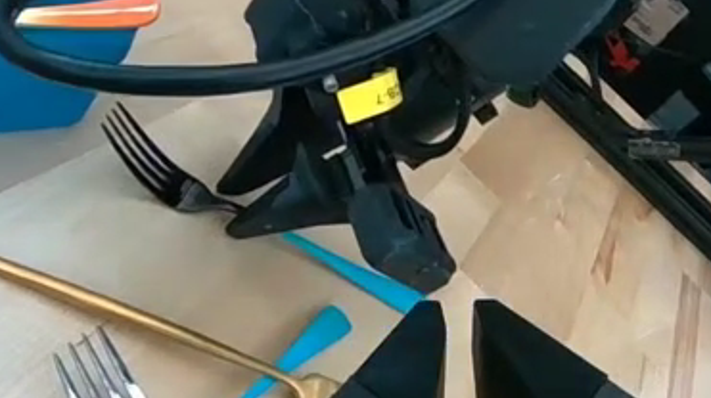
1. If a zoomed-in crop is centered on the blue handle @ [328, 326] and I want it on the long gold-coloured handle @ [18, 274] instead, which way do I slide the crop, right or left?
[1] right
[2] left
2
2. If this photo were printed on thin paper and held up to a light, would the long gold-coloured handle @ [18, 274] look to the left or right of the blue handle @ [328, 326] when seen from the back?
[1] right
[2] left
1
